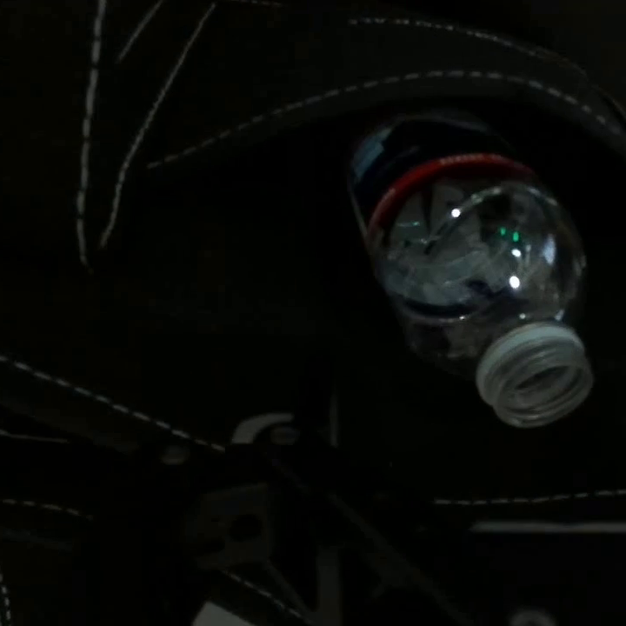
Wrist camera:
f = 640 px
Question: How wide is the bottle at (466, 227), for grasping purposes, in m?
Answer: 0.053 m

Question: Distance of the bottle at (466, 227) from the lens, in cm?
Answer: 16.8 cm

